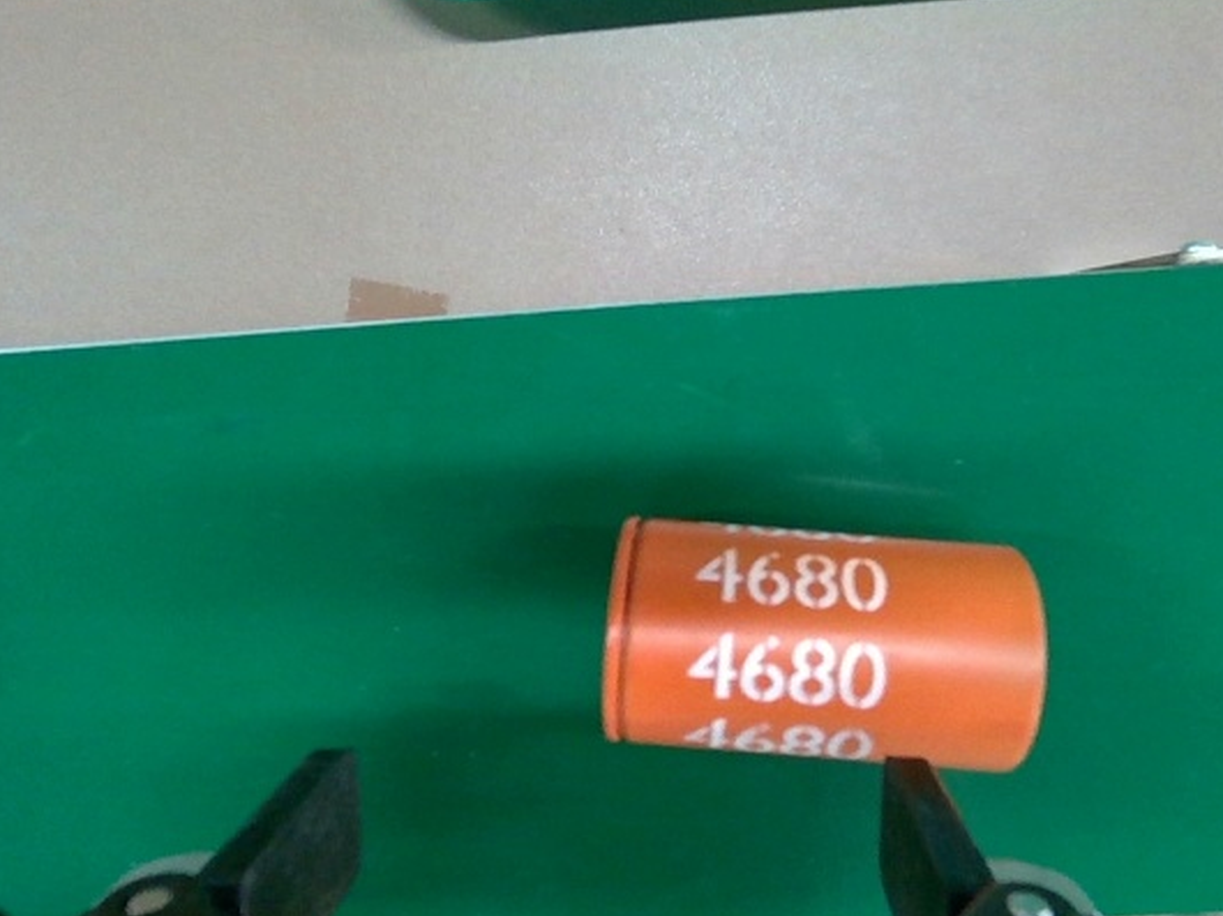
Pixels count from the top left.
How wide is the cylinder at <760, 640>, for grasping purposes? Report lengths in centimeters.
4 centimeters

